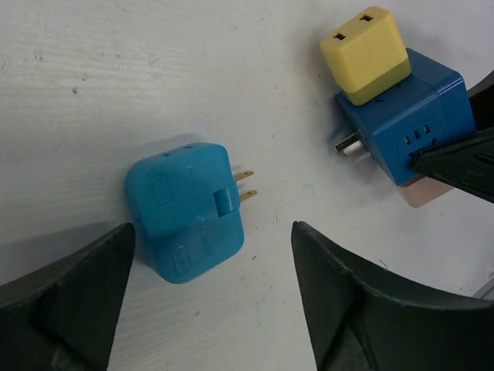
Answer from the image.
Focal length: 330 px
[request] Quick sanity check: is the blue block at <424, 111> closer than 0.2 meters to the end effector tips?
[reply] Yes
[request] What lateral offset do the fingertips have to make up to be aligned with the small yellow plug adapter? (in m) Number only. Positive means right.
[reply] 0.091
[request] Distance the end effector must still advance to draw level with the small yellow plug adapter? (in m) Number only.
[reply] 0.108
